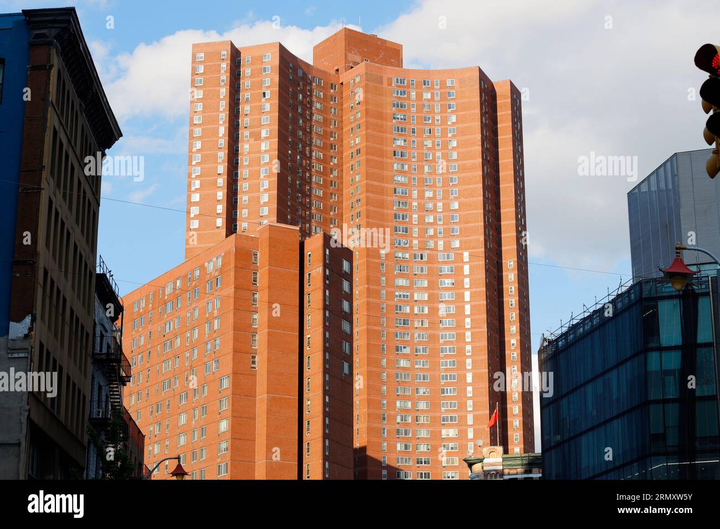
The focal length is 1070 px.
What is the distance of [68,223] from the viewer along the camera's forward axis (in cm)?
5972

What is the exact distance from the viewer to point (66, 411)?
57406 millimetres

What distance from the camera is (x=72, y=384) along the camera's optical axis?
194 feet

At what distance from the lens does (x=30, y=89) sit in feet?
179

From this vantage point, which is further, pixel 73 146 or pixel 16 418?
pixel 73 146

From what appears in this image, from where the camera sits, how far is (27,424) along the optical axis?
48688mm

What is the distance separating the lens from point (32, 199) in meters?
52.8

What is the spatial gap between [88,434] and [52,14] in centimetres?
2170

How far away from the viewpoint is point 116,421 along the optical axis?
51.1m

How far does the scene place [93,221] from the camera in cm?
6725

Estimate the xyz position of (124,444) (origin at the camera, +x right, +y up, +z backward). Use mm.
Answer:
(-12259, -9378, -55500)

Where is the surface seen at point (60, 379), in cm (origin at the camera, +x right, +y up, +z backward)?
(-1575, -604, -5603)

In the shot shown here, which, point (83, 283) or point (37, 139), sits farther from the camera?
point (83, 283)

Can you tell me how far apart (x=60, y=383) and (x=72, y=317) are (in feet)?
18.2

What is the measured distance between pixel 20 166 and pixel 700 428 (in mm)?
50554

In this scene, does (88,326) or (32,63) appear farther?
(88,326)

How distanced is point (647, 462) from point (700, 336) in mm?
10160

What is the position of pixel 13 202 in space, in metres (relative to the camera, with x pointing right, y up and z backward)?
(-17.17, 3.06, -52.88)

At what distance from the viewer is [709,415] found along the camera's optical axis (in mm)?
77000

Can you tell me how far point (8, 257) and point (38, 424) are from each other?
27.4ft

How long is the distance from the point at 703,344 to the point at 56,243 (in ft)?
156
